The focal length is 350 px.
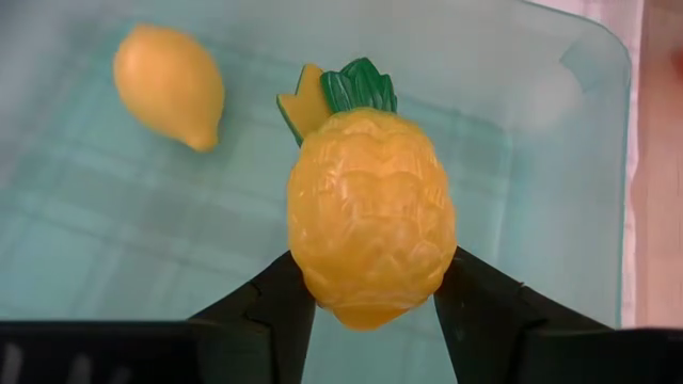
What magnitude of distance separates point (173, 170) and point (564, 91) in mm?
224

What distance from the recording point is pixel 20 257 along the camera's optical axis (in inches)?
6.01

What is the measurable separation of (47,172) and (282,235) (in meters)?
0.12

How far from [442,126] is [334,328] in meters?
0.12

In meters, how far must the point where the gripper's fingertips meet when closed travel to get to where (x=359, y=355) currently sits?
0.07

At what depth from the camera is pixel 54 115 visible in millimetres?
173

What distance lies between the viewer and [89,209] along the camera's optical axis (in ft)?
0.53

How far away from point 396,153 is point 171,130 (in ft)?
0.41

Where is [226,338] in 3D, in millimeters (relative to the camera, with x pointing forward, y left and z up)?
(44, 15, -18)

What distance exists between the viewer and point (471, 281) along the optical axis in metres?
0.08

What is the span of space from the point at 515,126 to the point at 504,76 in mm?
33

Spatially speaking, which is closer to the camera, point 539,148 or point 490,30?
point 539,148

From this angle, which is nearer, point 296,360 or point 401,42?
point 296,360

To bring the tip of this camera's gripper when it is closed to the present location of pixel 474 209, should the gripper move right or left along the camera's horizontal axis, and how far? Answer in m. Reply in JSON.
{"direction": "right", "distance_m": 0.056}

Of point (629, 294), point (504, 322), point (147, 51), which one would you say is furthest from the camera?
point (629, 294)

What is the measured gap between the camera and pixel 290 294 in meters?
0.07

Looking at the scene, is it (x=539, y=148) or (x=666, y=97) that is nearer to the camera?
(x=539, y=148)

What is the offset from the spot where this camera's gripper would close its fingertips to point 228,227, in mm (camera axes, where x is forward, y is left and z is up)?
(55, 65, 4)

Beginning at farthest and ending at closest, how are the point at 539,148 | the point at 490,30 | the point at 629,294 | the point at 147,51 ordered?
the point at 490,30 > the point at 539,148 > the point at 629,294 > the point at 147,51

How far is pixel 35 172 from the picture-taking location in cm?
16.4

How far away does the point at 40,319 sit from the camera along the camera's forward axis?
15.0 centimetres

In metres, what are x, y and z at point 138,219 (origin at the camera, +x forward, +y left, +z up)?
(0.162, 0.098, -0.011)

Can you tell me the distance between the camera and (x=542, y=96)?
0.20 m

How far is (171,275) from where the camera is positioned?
156 millimetres

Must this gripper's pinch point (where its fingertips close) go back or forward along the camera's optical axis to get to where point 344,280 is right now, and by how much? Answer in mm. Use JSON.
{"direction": "back", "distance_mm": 44}

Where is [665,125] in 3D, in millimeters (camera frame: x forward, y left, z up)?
(210, -196, 43)
